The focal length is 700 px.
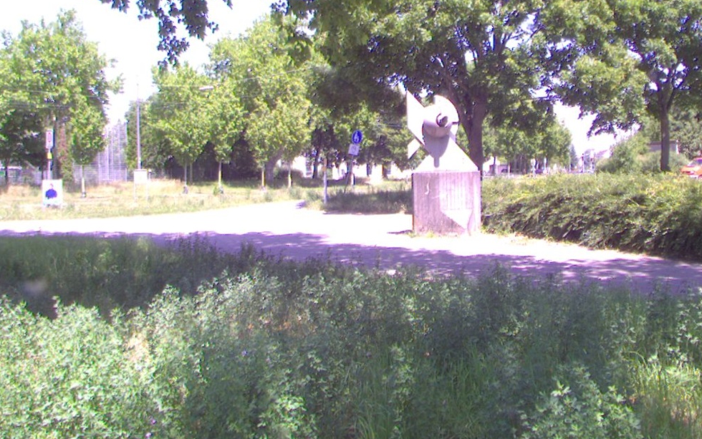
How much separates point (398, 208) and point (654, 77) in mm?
12946

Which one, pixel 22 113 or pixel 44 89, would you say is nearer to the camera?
pixel 44 89

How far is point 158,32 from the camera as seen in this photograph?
13.3 metres

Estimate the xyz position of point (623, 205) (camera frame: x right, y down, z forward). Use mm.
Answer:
(4862, -238, 12305)

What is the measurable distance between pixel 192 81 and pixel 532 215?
52423 mm

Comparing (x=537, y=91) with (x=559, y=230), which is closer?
(x=559, y=230)

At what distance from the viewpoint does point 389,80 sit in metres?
24.1

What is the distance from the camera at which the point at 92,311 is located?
25.0 ft

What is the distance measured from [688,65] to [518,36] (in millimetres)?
10235

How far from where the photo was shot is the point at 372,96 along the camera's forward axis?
2405 centimetres

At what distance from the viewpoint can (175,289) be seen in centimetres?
732

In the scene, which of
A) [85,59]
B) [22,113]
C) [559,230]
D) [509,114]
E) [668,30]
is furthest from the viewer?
[22,113]

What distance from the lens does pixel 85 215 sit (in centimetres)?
2536

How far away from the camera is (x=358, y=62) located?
23918mm

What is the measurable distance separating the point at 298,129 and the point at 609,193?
109 ft

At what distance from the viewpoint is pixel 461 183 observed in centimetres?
1586

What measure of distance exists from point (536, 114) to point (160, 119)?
44.1 meters

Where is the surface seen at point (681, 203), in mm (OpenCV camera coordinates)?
(5421, -256, 11248)

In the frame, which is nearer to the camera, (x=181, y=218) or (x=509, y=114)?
(x=181, y=218)

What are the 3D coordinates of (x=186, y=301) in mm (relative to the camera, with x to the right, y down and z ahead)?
(-1508, 726, 6619)

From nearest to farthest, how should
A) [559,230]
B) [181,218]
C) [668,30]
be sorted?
[559,230]
[181,218]
[668,30]

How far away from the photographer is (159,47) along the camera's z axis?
13582mm

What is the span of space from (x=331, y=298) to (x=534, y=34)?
782 inches
